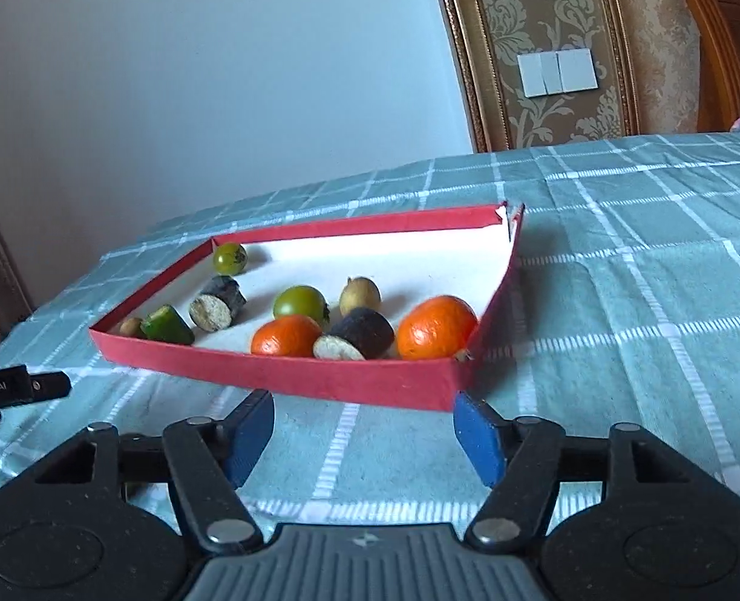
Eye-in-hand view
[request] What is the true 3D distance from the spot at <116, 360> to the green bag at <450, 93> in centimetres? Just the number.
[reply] not found
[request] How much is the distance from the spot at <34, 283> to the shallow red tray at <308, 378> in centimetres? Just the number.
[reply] 119
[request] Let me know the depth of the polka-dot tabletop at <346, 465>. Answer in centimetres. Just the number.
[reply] not found
